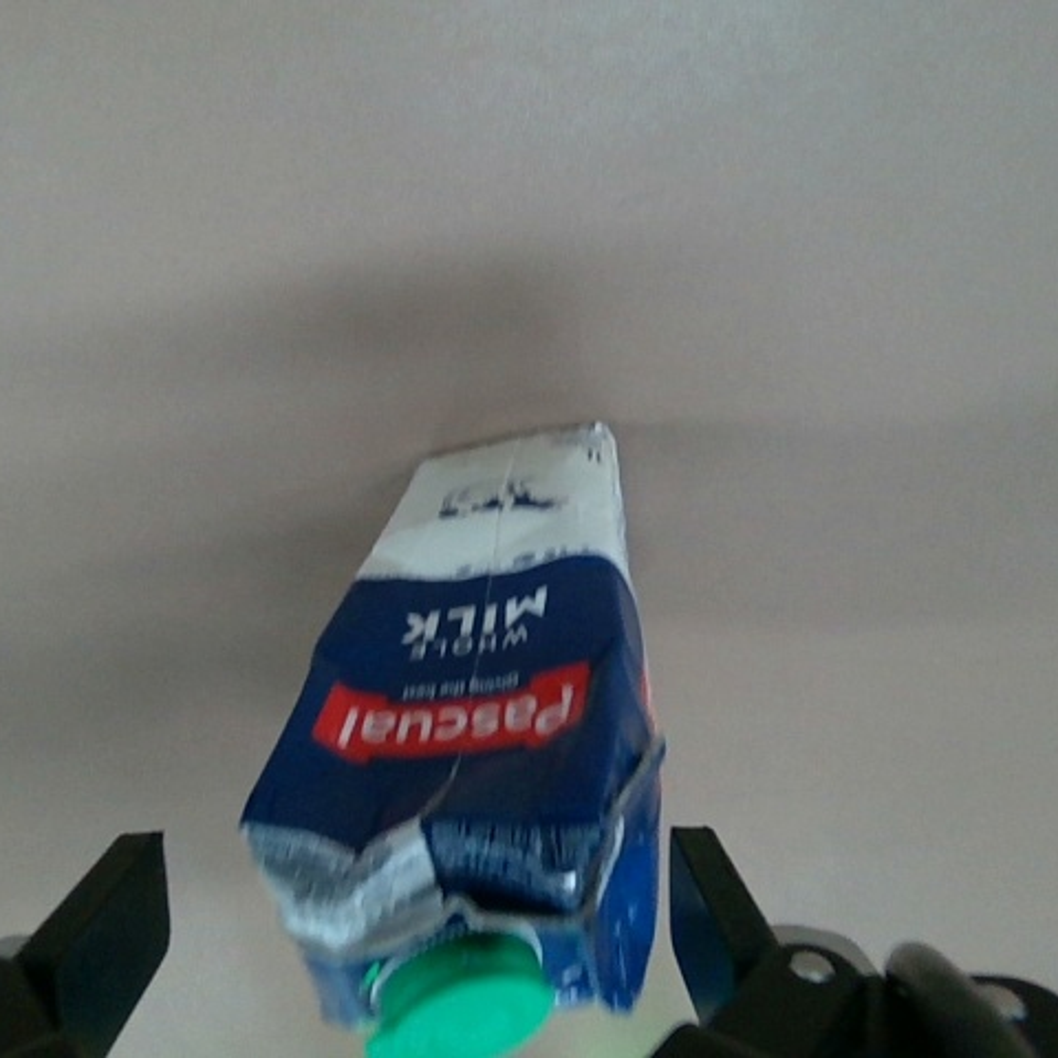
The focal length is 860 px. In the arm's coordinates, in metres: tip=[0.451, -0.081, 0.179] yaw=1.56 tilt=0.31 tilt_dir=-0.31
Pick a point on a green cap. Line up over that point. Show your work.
Green cap: pixel (472, 997)
Going straight down, the gripper lands at: (418, 842)
Offset right in the picture ≈ 0.012 m
Offset up in the picture ≈ -0.013 m
Picture right, in the arm's axes = (cos(yaw), sin(yaw)) = (cos(1.56), sin(1.56)) = (0.011, 1.000)
Picture up, in the arm's axes = (-sin(yaw), cos(yaw)) = (-1.000, 0.011)
Move = offset right × picture right + offset up × picture up = 0.012 × (0.011, 1.000) + (-0.013) × (-1.000, 0.011) = (0.013, 0.012) m
Target = tip + move = (0.451, -0.081) + (0.013, 0.012) = (0.464, -0.069) m
Distance to move = √(0.013² + 0.012²) = 0.018 m
Lined up before moving (within 0.02 m)? 0.018 < 0.02, so yes
